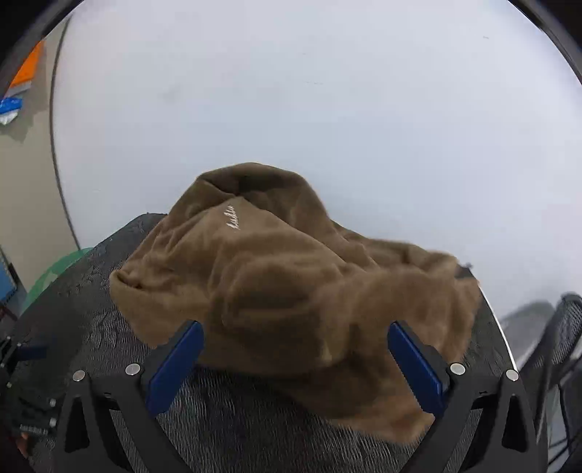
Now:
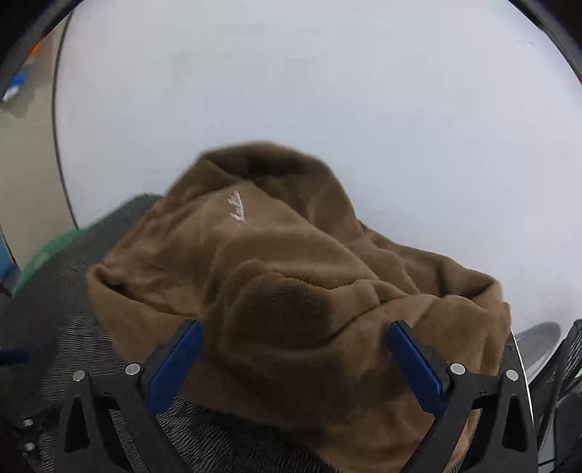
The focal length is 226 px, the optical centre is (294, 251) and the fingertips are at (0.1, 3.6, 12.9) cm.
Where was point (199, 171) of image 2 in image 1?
[198, 191]
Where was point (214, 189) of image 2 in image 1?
[212, 205]
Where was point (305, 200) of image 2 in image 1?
[287, 208]
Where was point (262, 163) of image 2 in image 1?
[250, 181]
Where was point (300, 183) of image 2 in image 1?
[281, 195]
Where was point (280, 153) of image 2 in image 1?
[263, 172]
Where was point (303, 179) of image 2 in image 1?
[284, 192]
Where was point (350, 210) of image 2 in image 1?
[323, 213]
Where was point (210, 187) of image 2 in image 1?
[209, 204]
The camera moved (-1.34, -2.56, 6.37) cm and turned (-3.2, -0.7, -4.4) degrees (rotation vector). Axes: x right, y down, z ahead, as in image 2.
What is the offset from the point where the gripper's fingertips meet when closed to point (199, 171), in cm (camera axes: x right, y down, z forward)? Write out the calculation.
Match in image 1: (198, 191)
Lens distortion: too large to triangulate
Estimated depth ≈ 25.8 cm
Right of the camera ≈ -12.2 cm
Down from the camera ≈ -10.3 cm
From the fingertips = (right, down, depth) - fingertips = (-12.2, -10.3, 25.8) - (0.1, 3.6, 12.9) = (-12.3, -13.9, 12.9) cm
Would closing now pinch that exact spot? no
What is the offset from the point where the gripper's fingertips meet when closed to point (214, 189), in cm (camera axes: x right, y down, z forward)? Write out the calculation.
Match in image 1: (212, 205)
Lens distortion: small
Without the rotation = (212, 205) rotated by (3.2, 0.7, 4.4) degrees = (218, 186)
Shift in x = 218 - 214 = 4 px, too small to triangulate
Estimated depth ≈ 26.1 cm
Right of the camera ≈ -10.0 cm
Down from the camera ≈ -7.8 cm
From the fingertips = (right, down, depth) - fingertips = (-10.0, -7.8, 26.1) - (0.1, 3.6, 12.9) = (-10.1, -11.4, 13.2) cm
Would closing now pinch that exact spot? no
